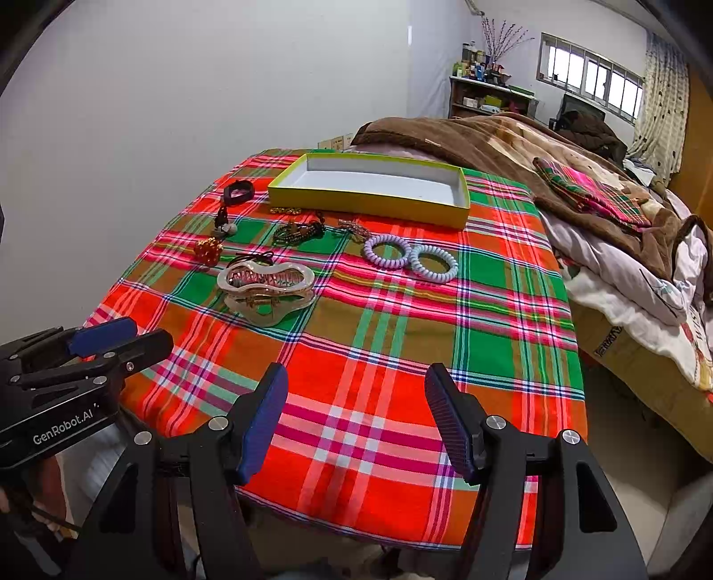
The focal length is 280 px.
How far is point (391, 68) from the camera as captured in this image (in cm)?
120.2

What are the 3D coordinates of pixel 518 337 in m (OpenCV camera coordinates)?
(0.152, 0.035, 0.220)

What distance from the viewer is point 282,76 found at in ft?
2.721

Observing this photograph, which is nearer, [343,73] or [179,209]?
[179,209]

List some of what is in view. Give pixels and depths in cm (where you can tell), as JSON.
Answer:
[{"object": "beaded bracelet", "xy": [297, 232]}, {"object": "black band", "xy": [239, 192]}, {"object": "red charm", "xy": [208, 250], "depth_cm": 29.3}]

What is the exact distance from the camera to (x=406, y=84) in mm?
1374

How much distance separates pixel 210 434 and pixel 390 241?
27.8 centimetres

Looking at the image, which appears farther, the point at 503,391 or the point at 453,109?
the point at 453,109

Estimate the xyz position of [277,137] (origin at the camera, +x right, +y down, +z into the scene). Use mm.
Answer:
(-335, -701, 1008)

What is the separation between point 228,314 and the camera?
9.64 inches

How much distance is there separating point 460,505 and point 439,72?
95.44 inches

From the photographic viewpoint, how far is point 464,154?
1.804 ft

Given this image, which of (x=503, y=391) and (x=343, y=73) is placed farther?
(x=343, y=73)

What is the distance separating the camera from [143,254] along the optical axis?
32.1 centimetres

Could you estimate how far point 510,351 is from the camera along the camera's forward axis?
21.1 centimetres

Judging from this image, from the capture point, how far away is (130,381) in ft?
0.616

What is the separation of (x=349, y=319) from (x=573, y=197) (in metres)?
0.678

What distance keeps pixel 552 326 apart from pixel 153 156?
3.608ft
